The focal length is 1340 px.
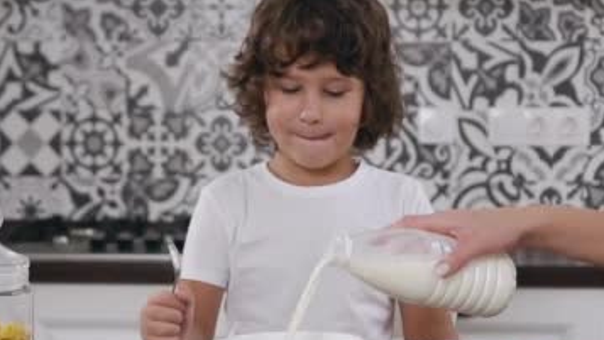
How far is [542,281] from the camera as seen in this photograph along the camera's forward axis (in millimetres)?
2500

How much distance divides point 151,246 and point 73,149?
0.50 meters

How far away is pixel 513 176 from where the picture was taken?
3.07 m

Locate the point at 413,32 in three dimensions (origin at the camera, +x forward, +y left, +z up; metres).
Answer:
(3.06, -0.26, 0.31)

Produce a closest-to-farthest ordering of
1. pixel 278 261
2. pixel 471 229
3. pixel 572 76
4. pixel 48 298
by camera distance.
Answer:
pixel 471 229
pixel 278 261
pixel 48 298
pixel 572 76

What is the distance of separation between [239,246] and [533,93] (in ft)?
4.07

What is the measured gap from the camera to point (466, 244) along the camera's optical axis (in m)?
1.42

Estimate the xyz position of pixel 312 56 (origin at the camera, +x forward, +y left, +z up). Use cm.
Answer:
(197, -1, 17)

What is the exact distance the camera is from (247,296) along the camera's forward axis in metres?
2.02

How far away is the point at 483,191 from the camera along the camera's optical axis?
308 centimetres

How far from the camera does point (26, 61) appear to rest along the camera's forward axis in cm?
313

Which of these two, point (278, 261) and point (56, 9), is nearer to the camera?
point (278, 261)

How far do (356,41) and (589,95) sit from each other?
120cm

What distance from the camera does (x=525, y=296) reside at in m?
2.52

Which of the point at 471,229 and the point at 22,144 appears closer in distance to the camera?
the point at 471,229

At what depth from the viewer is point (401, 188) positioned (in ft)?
6.84

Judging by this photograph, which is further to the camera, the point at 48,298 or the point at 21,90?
the point at 21,90

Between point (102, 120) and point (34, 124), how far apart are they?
16 cm

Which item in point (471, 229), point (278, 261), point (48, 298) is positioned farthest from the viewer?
point (48, 298)

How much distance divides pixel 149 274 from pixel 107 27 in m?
0.80

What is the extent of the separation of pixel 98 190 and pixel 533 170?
1007mm

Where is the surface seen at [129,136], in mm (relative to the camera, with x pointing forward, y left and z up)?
(3126, 400, 78)

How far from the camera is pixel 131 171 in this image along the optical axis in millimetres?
3127
